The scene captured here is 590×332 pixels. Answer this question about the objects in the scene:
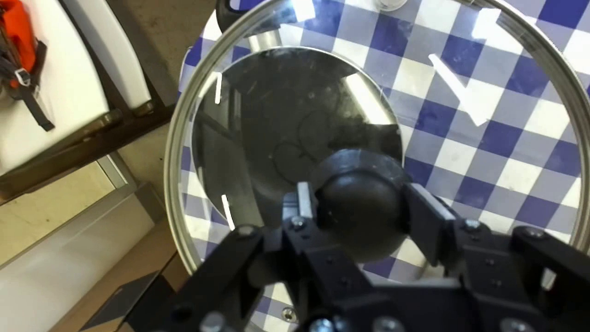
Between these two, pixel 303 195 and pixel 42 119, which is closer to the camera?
pixel 303 195

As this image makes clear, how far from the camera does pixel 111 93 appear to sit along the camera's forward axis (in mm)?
804

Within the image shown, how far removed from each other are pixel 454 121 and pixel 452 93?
0.118 feet

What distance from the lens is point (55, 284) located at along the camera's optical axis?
102.9 cm

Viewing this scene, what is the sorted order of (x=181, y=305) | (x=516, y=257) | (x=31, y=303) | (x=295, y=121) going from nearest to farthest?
1. (x=181, y=305)
2. (x=516, y=257)
3. (x=295, y=121)
4. (x=31, y=303)

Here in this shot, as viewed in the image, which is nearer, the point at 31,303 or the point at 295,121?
the point at 295,121

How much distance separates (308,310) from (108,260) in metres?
1.303

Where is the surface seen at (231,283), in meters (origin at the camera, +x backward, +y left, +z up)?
(-0.095, 0.018, -0.033)

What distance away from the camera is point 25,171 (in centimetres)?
60.5

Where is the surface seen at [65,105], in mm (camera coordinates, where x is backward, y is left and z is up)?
(-706, 480, 127)

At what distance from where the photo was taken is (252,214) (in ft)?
0.745

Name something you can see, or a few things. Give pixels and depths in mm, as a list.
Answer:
- pot [286,115]: 213 mm

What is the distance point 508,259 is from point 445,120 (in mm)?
385

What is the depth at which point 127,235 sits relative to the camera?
1.286 meters

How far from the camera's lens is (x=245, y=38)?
0.212 meters

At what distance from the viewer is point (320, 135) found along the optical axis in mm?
208

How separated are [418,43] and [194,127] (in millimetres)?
320

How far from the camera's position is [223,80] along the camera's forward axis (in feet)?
0.712
